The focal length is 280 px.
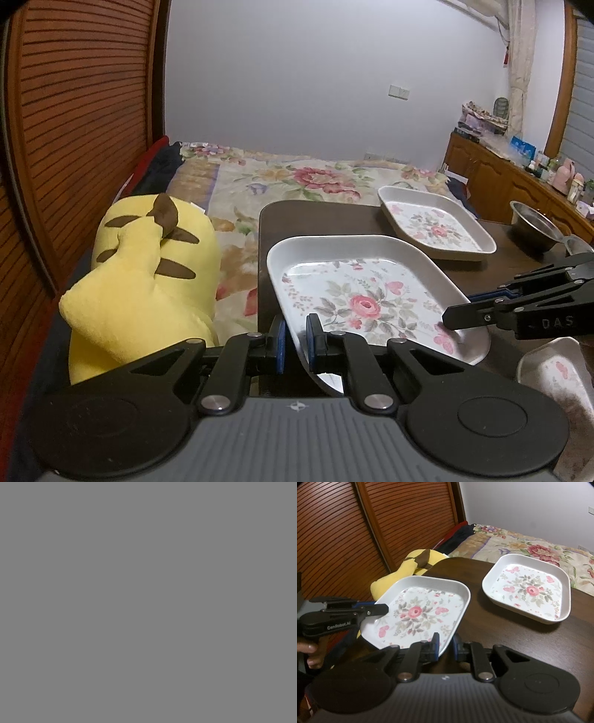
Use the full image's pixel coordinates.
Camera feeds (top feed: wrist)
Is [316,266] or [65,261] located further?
[65,261]

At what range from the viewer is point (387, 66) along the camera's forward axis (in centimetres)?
166.4

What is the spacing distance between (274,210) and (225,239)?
40.4 centimetres

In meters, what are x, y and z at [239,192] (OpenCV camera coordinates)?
(-0.211, -0.227, 0.917)

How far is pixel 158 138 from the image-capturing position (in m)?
0.974

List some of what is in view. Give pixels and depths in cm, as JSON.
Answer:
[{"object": "steel bowl", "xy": [532, 226], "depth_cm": 32.8}, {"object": "bed", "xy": [297, 182], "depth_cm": 107.6}]

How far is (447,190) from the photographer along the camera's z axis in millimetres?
1291

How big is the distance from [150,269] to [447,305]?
1.070 feet

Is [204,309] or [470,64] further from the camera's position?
[470,64]

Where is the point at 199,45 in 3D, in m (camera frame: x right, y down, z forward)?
(-0.721, -1.524, 1.431)

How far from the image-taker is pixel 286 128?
193.9 cm

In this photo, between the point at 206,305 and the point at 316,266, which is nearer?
the point at 316,266

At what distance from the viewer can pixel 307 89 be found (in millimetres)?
1758

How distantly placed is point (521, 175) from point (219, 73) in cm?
218.8

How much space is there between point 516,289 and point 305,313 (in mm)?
179

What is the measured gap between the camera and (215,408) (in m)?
0.056

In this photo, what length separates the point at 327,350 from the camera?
0.337 feet

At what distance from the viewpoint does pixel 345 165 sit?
135.4 cm
